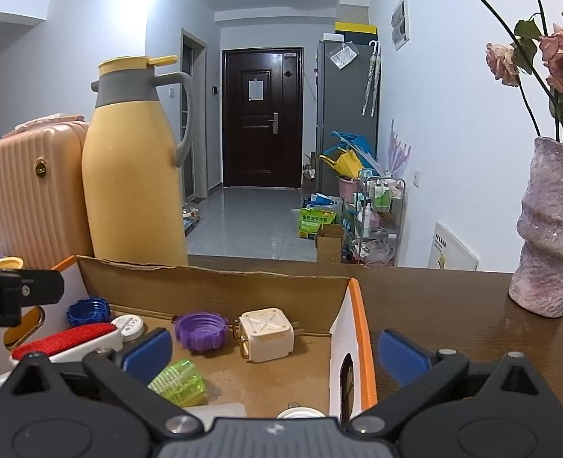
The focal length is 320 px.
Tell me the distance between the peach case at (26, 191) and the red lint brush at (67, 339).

roughly 28.9 centimeters

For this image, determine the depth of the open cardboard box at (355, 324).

roughly 23.1 centimeters

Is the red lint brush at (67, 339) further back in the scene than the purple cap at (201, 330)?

no

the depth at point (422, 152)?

roughly 154.5 centimeters

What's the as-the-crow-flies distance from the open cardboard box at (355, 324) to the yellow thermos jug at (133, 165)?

roughly 30.9 centimeters

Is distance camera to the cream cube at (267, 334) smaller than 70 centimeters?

yes

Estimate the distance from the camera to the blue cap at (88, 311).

roughly 30.6 centimeters

